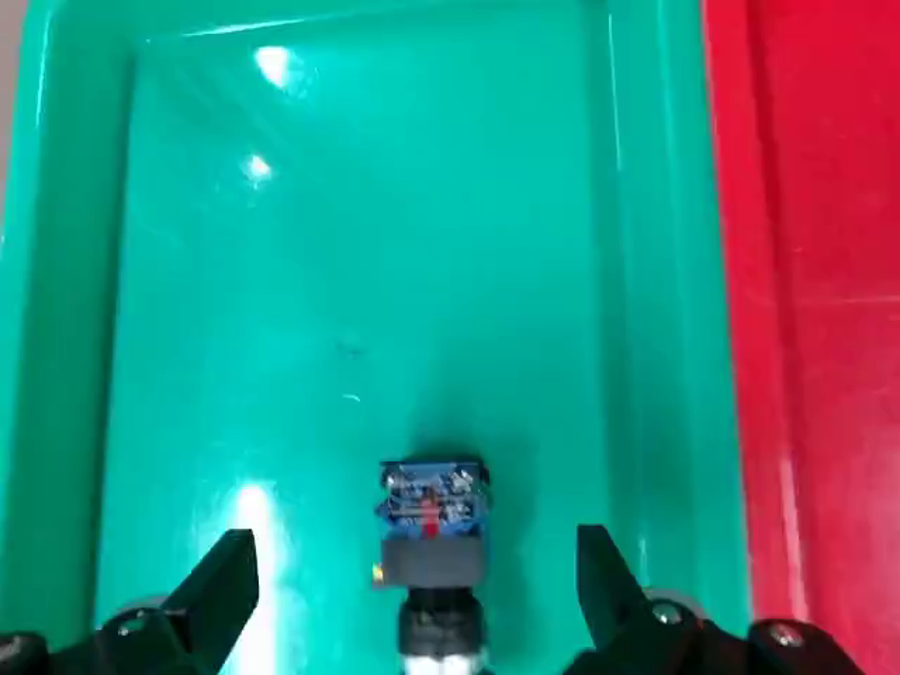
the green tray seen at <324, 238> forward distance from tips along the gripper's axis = 7.7 cm
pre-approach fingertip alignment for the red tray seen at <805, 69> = right by 14.1 cm, up by 15.0 cm
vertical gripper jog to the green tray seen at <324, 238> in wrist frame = up by 8.8 cm
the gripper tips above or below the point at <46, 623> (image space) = above
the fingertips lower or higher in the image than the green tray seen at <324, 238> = lower
